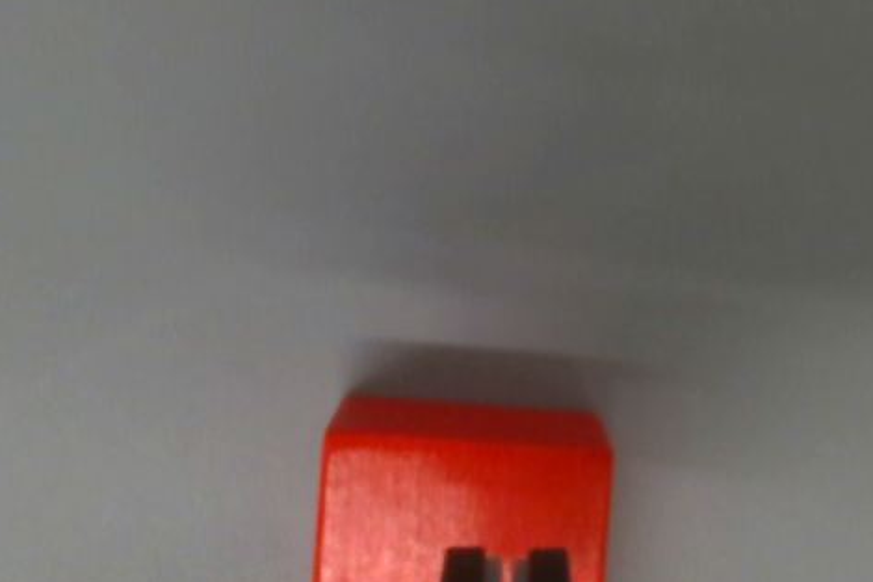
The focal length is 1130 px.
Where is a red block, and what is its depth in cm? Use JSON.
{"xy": [422, 478], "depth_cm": 17.2}
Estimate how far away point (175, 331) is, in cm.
19.0
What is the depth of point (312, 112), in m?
0.187
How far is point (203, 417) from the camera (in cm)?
19.1
